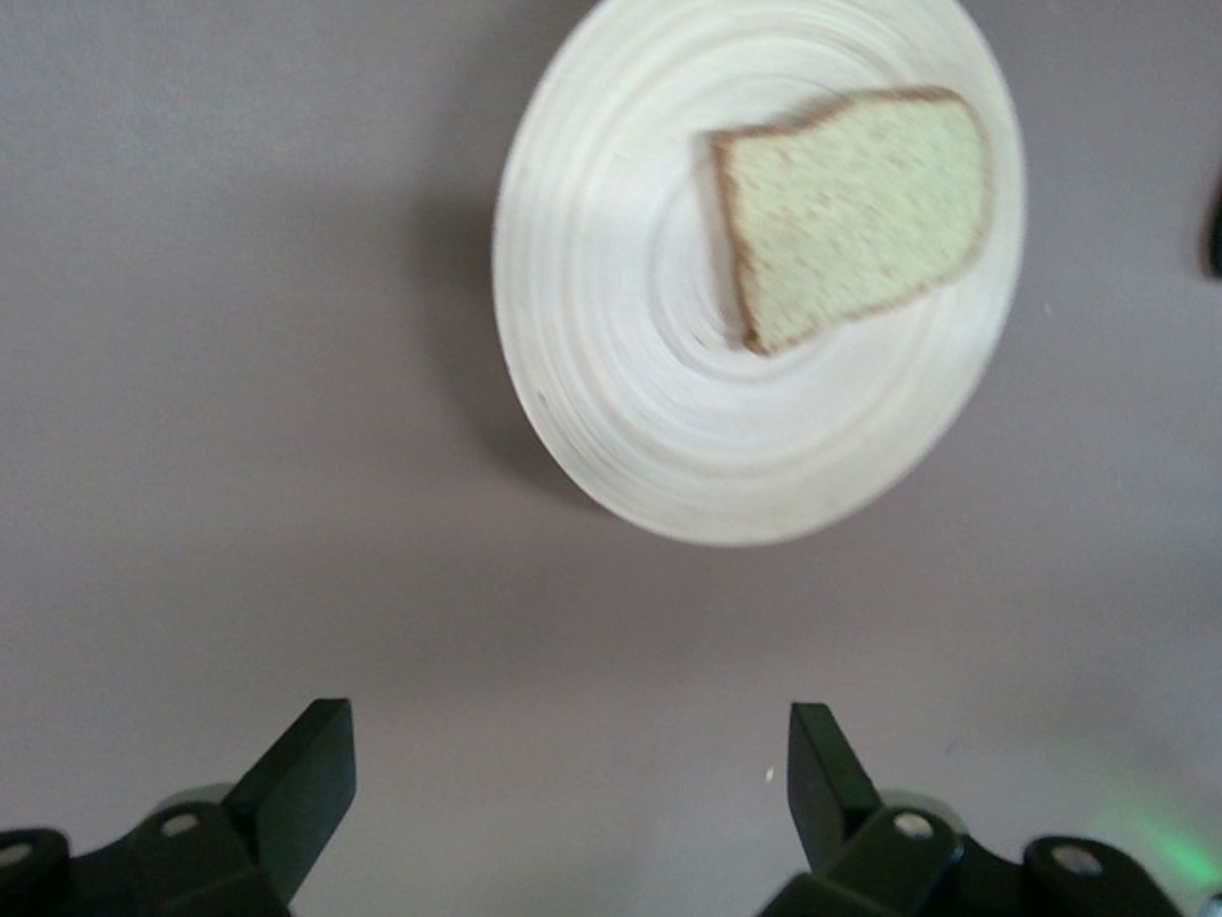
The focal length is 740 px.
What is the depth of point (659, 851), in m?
0.566
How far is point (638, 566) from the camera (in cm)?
46.9
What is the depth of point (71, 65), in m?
0.292
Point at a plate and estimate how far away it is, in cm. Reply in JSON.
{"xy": [707, 440], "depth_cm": 43.3}
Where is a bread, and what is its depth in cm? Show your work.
Pixel: (860, 209)
Endpoints: (734, 246), (989, 175)
Apparent span = √((989 - 734)² + (246 - 175)²) = 265 px
Real span ≈ 14.7 cm
Distance = focal length · real span / apparent span = 740 · 14.7 / 265 = 41.0 cm
